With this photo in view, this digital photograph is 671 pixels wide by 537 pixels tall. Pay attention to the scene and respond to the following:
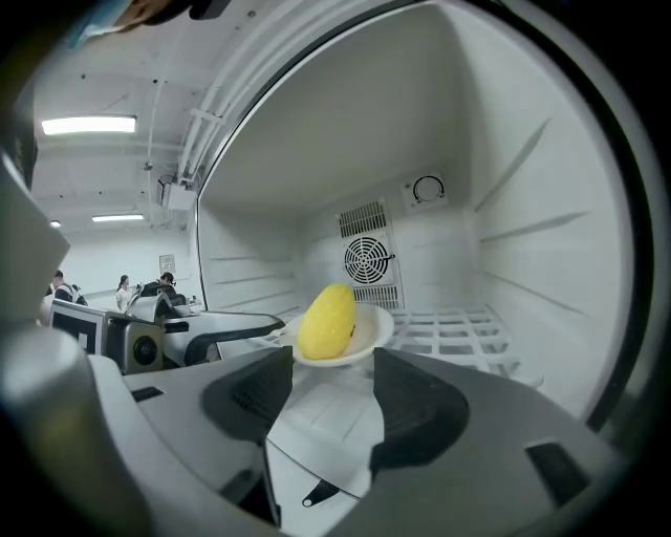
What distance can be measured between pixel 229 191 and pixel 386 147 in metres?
0.234

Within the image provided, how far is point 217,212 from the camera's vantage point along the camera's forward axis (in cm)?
23.7

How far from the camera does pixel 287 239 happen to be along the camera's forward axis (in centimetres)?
35.8

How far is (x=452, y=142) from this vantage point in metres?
0.137

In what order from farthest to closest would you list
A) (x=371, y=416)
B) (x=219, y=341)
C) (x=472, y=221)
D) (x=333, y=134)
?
1. (x=371, y=416)
2. (x=472, y=221)
3. (x=333, y=134)
4. (x=219, y=341)

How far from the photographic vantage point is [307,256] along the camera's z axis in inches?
14.23

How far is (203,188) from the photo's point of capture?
18.9 cm

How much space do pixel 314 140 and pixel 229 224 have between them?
0.677 ft

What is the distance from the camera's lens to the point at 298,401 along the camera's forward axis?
0.847 ft

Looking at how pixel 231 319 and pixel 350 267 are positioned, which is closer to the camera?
pixel 231 319

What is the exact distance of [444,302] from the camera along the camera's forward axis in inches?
8.35

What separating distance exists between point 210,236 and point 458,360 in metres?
0.360

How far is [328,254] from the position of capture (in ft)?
1.073

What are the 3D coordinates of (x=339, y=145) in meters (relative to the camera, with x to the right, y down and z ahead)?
(0.009, -0.149, 0.159)

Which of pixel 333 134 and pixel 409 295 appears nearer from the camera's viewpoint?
pixel 333 134

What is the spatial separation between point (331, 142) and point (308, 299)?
313mm

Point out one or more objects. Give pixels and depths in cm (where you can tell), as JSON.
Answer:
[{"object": "wire shelf", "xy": [456, 328]}, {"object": "fan vent", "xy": [366, 257], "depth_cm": 26.6}, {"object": "corn", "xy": [327, 322]}]

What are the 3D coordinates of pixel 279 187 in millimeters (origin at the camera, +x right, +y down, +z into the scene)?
(-83, -134, 231)
